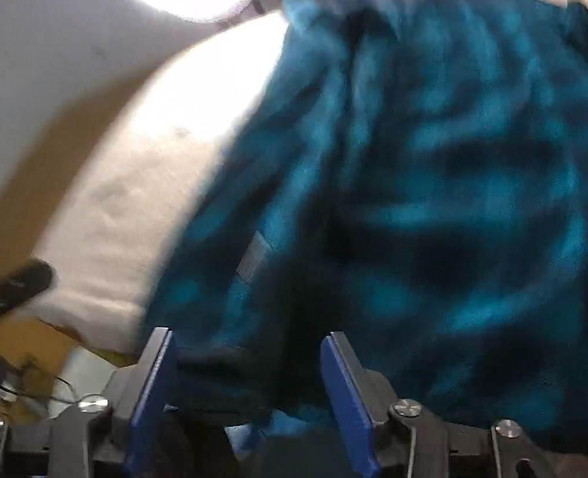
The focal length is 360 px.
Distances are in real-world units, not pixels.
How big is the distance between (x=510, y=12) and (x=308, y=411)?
1.670 feet

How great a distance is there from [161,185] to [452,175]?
1.107 ft

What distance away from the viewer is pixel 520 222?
19.9cm

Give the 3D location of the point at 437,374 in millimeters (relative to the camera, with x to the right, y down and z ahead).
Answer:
(77, 70, 170)

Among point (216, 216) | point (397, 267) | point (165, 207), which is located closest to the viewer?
point (397, 267)

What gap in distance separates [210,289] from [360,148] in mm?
150

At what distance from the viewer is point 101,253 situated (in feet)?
1.28

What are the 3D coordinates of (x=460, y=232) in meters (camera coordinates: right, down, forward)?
(0.104, -0.004, 0.209)

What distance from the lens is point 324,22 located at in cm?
42.6

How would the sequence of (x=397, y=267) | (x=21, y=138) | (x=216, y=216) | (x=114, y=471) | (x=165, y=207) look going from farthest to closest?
(x=21, y=138) → (x=165, y=207) → (x=216, y=216) → (x=397, y=267) → (x=114, y=471)

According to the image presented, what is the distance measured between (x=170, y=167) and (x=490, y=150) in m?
0.37

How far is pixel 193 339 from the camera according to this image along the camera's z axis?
0.21 m

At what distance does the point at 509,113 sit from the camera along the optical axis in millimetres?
254

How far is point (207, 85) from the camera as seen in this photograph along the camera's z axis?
0.57 meters

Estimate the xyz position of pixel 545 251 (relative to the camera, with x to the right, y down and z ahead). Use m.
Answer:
(0.153, 0.007, 0.181)

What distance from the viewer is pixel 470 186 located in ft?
0.74

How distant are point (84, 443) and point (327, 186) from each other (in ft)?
0.68

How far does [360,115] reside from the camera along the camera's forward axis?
284 millimetres

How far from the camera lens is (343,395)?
0.298ft

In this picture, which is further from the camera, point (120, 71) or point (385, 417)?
point (120, 71)

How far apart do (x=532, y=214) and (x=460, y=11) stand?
1.143 feet

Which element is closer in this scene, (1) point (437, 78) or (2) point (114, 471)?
(2) point (114, 471)

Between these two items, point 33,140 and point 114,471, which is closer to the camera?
point 114,471
